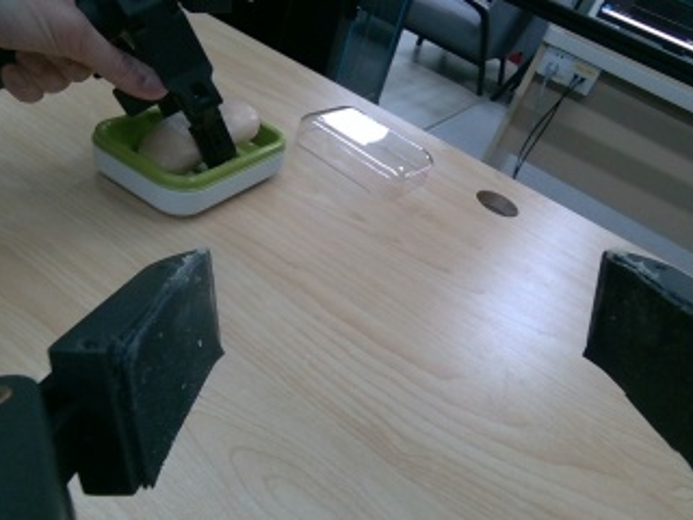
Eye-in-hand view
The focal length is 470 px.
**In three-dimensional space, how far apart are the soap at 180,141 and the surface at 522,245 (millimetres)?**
310 millimetres.

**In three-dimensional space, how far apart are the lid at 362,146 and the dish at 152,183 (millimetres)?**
201 millimetres.

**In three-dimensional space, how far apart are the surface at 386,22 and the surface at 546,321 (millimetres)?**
1200 millimetres.

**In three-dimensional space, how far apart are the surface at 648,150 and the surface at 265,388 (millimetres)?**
1331 millimetres.

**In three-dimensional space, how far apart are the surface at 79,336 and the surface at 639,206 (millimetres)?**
1499 millimetres.

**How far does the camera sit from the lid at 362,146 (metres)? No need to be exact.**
0.45 metres.

